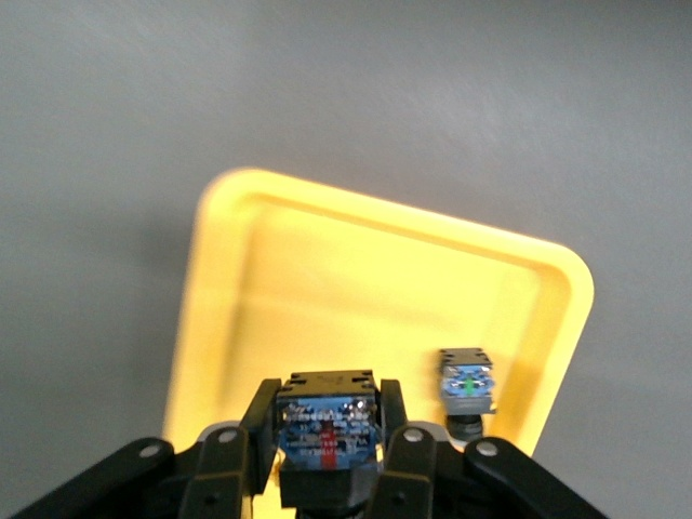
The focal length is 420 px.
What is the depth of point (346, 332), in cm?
31.5
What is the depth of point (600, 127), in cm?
27.7
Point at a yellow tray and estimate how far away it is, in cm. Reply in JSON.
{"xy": [314, 276], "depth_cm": 30.6}
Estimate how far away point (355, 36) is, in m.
0.271
